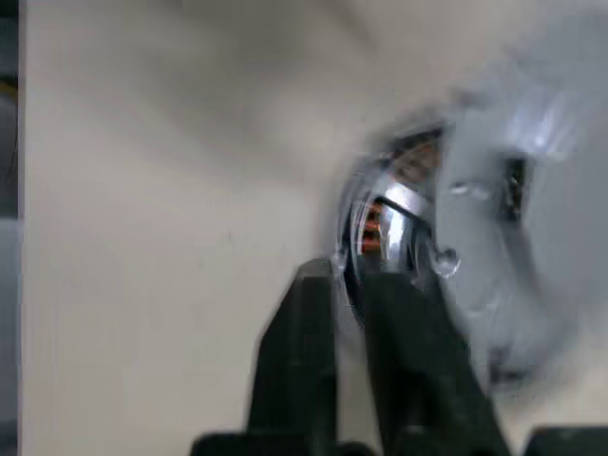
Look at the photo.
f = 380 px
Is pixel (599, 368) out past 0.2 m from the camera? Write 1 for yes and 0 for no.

0

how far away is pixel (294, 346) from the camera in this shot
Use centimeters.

Estimated at 6.5 cm.

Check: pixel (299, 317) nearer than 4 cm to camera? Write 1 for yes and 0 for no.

0

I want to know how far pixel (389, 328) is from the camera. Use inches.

2.7 in, roughly.

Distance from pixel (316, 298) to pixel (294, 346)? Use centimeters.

Straight line: 1.4 cm.

